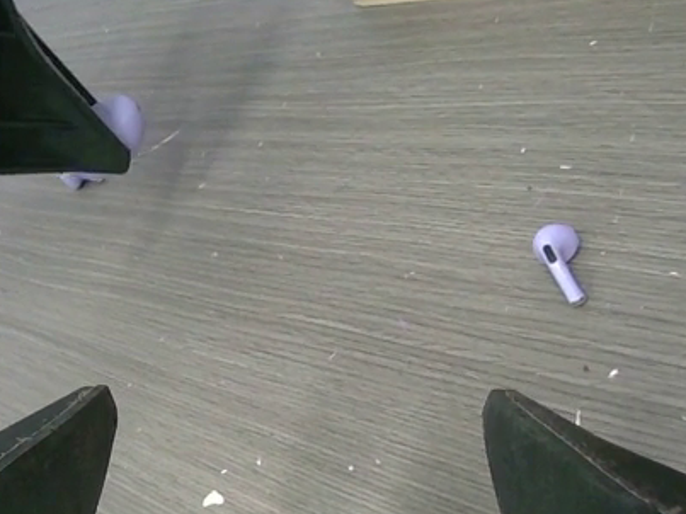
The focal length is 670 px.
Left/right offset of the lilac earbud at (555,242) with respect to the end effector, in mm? right by 94 mm
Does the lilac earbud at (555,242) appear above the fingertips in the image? yes
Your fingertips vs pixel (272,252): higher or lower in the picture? lower
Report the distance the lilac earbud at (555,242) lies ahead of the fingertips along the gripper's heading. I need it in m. 0.099 m
